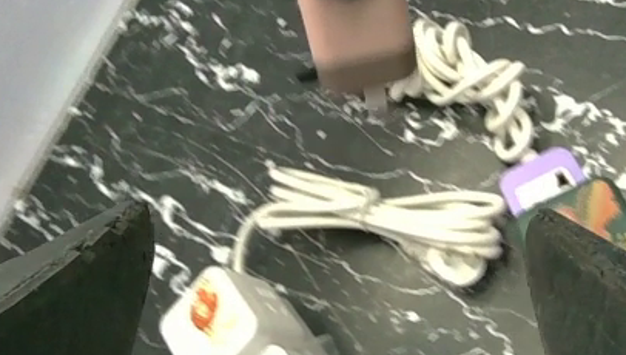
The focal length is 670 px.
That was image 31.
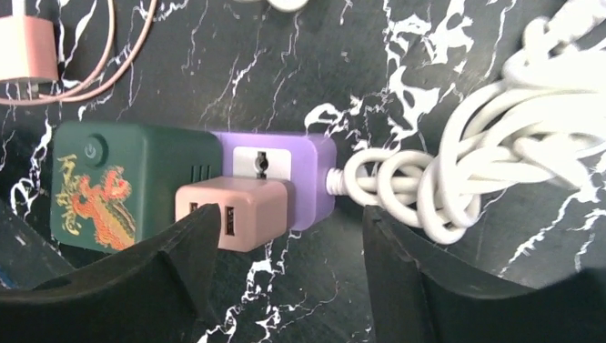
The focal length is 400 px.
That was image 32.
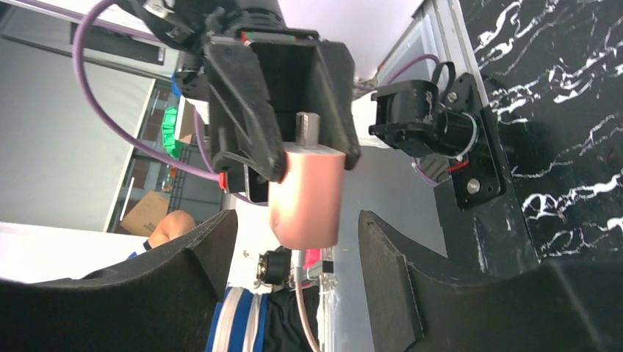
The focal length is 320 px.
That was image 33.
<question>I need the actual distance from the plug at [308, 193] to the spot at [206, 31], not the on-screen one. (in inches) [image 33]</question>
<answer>7.1</answer>
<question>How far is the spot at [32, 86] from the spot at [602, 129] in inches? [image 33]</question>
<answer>126.3</answer>
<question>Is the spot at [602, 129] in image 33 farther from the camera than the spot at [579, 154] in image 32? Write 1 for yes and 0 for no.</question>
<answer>1</answer>
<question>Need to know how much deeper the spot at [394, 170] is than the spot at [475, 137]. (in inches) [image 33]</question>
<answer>7.7</answer>
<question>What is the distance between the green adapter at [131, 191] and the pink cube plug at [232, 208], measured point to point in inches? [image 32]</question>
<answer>1.6</answer>
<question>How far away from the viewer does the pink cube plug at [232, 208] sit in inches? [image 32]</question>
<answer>6.5</answer>
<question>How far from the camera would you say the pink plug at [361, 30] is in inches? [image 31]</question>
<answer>6.3</answer>
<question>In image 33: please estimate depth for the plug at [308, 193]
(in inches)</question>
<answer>5.1</answer>
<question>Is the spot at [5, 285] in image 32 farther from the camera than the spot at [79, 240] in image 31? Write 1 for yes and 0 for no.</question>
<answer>1</answer>
